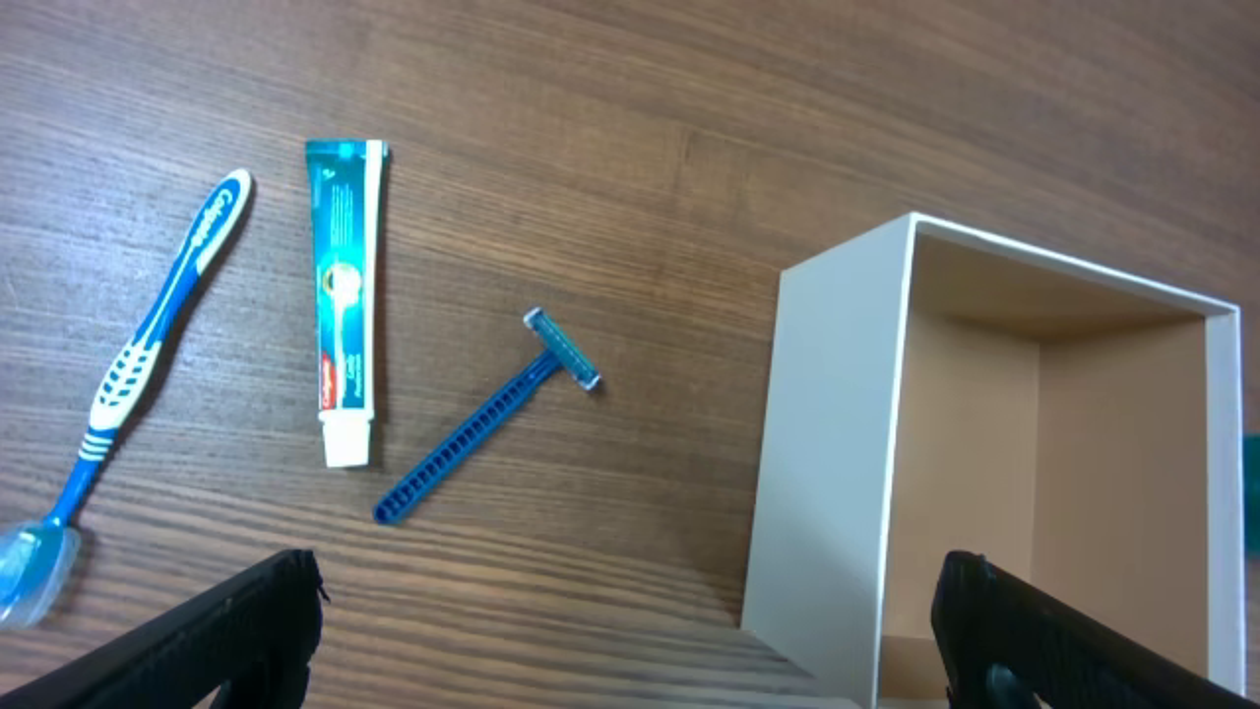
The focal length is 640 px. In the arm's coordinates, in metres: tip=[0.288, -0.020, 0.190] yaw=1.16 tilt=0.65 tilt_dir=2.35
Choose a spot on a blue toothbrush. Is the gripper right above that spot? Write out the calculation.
Blue toothbrush: pixel (36, 542)
Going straight down, the gripper lands at: (505, 489)
Offset right in the picture ~ -0.167 m
Offset up in the picture ~ -0.016 m
Picture right, in the arm's axes = (cos(yaw), sin(yaw)) = (cos(1.16), sin(1.16)) = (0.399, 0.917)
Picture up, in the arm's axes = (-sin(yaw), cos(yaw)) = (-0.917, 0.399)
Move = offset right * picture right + offset up * picture up = -0.167 * (0.399, 0.917) + (-0.016) * (-0.917, 0.399) = (-0.052, -0.160) m
New position = tip + move = (0.288, -0.020) + (-0.052, -0.160) = (0.236, -0.180) m
Length of the move = sqrt((-0.052)**2 + (-0.160)**2) = 0.168 m
Lined up (within 0.02 m)? 0.168 >= 0.02, so no
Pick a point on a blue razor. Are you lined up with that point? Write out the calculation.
Blue razor: pixel (562, 355)
Going straight down, the gripper lands at: (505, 489)
Offset right in the picture ~ 0.022 m
Offset up in the picture ~ 0.061 m
Picture right, in the arm's axes = (cos(yaw), sin(yaw)) = (cos(1.16), sin(1.16)) = (0.399, 0.917)
Picture up, in the arm's axes = (-sin(yaw), cos(yaw)) = (-0.917, 0.399)
Move = offset right * picture right + offset up * picture up = 0.022 * (0.399, 0.917) + 0.061 * (-0.917, 0.399) = (-0.047, 0.045) m
New position = tip + move = (0.288, -0.020) + (-0.047, 0.045) = (0.241, 0.025) m
Length of the move = sqrt((-0.047)**2 + 0.045**2) = 0.065 m
Lined up (within 0.02 m)? 0.065 >= 0.02, so no
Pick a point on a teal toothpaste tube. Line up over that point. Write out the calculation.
Teal toothpaste tube: pixel (343, 160)
Going straight down, the gripper lands at: (505, 489)
Offset right in the picture ~ -0.077 m
Offset up in the picture ~ 0.143 m
Picture right, in the arm's axes = (cos(yaw), sin(yaw)) = (cos(1.16), sin(1.16)) = (0.399, 0.917)
Picture up, in the arm's axes = (-sin(yaw), cos(yaw)) = (-0.917, 0.399)
Move = offset right * picture right + offset up * picture up = -0.077 * (0.399, 0.917) + 0.143 * (-0.917, 0.399) = (-0.162, -0.014) m
New position = tip + move = (0.288, -0.020) + (-0.162, -0.014) = (0.126, -0.034) m
Length of the move = sqrt((-0.162)**2 + (-0.014)**2) = 0.163 m
Lined up before moving (within 0.02 m)? 0.163 >= 0.02, so no
